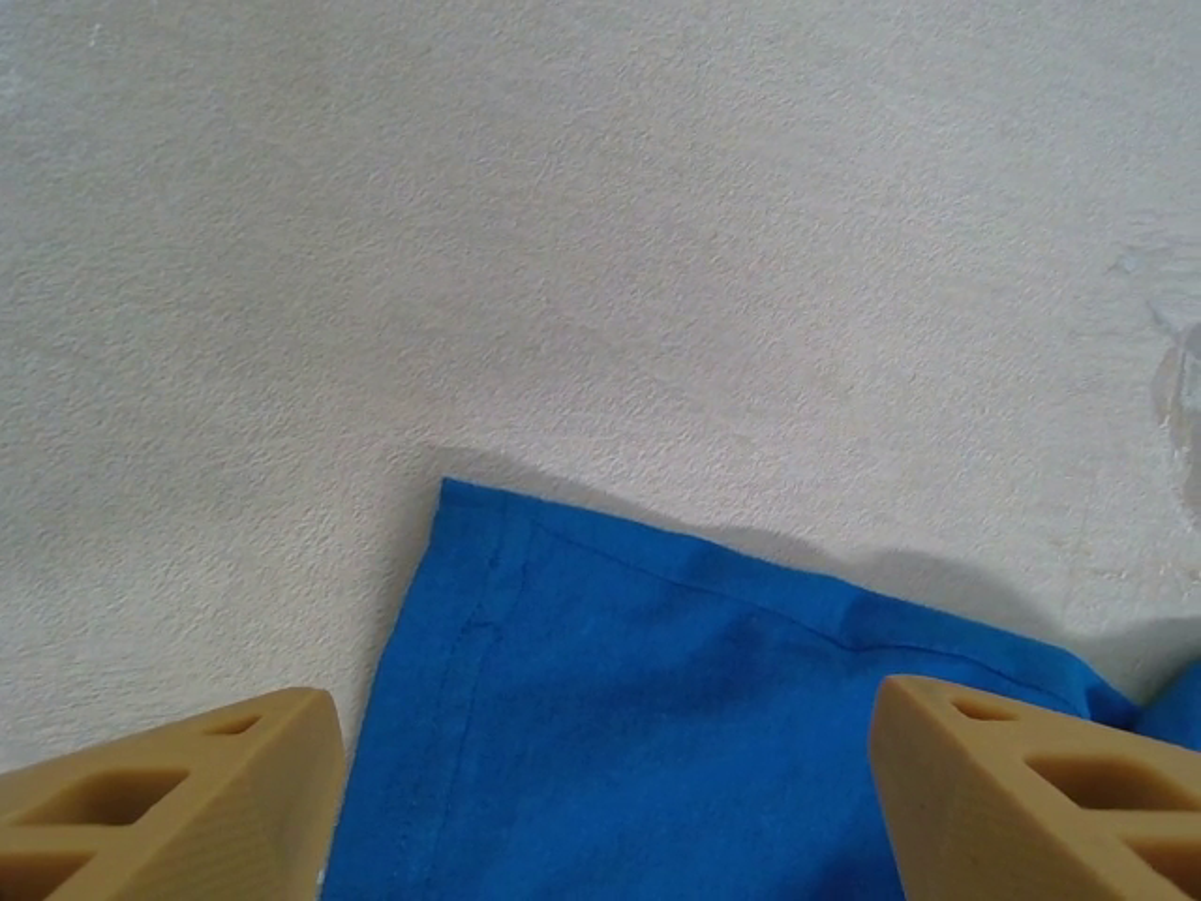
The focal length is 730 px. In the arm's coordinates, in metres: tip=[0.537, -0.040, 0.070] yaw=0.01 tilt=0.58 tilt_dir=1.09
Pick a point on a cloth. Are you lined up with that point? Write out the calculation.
Cloth: pixel (620, 708)
Where the gripper would land: (531, 644)
Offset right in the image ≈ 0.017 m
Offset up in the image ≈ -0.013 m
Image right, in the arm's axes = (cos(yaw), sin(yaw)) = (cos(0.01), sin(0.01)) = (1.000, 0.010)
Image up, in the arm's axes = (-sin(yaw), cos(yaw)) = (-0.010, 1.000)
Move = offset right · image right + offset up · image up = 0.017 · (1.000, 0.010) + (-0.013) · (-0.010, 1.000) = (0.017, -0.013) m
Goal = tip + move = (0.537, -0.040) + (0.017, -0.013) = (0.554, -0.053) m
Distance to move = √(0.017² + (-0.013)²) = 0.021 m
Lined up (within 0.02 m)? 0.021 ≥ 0.02, so no
